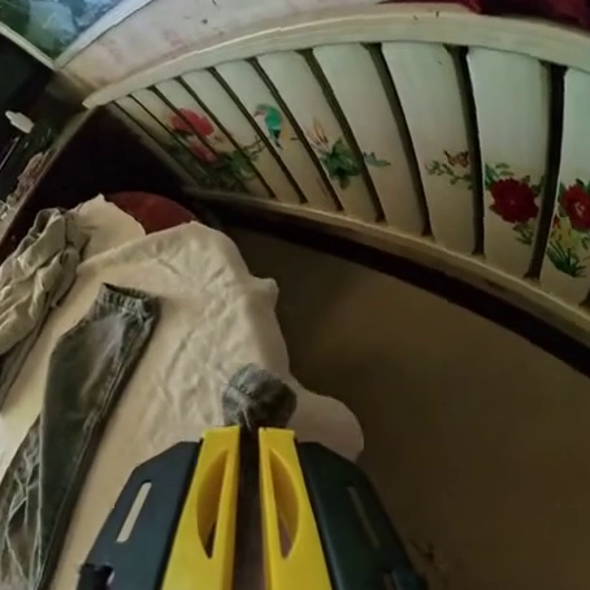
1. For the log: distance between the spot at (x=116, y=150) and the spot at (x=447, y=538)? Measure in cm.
~191.6 cm.
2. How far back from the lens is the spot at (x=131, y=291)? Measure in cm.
~55.8 cm.
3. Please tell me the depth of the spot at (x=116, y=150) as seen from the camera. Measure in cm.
~142.8 cm.
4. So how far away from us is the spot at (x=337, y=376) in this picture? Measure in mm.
~1382 mm.
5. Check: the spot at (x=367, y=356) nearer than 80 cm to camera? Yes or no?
No.
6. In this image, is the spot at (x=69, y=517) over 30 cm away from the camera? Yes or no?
Yes.
